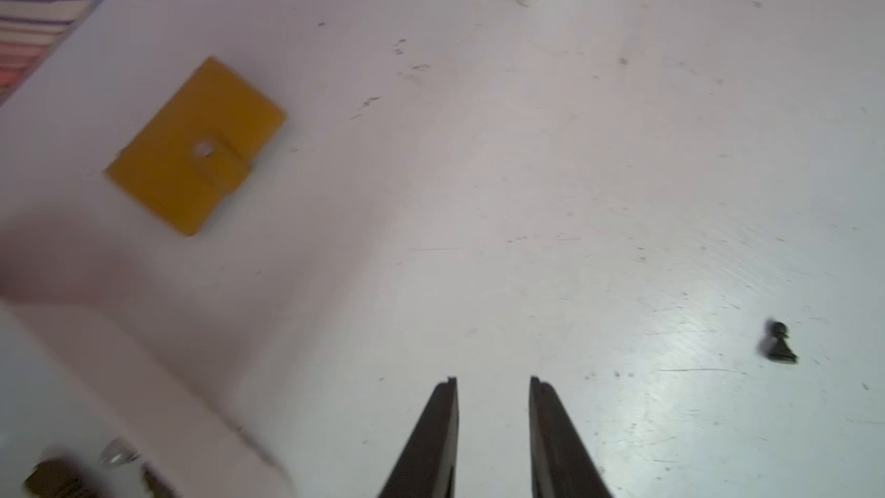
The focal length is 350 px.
The straight-line distance between the gripper tips and the yellow wallet is 26.9 centimetres.
